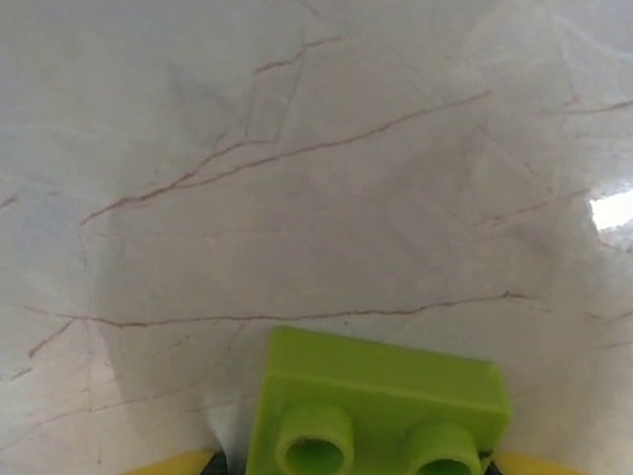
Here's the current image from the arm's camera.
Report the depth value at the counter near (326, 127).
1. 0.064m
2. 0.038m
1
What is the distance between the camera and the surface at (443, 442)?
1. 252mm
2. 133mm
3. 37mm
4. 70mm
4
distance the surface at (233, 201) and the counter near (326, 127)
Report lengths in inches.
0.6in.
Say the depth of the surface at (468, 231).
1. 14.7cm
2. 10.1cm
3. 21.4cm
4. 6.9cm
4
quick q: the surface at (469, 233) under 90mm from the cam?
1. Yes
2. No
1
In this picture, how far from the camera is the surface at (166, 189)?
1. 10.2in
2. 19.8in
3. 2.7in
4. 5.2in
3
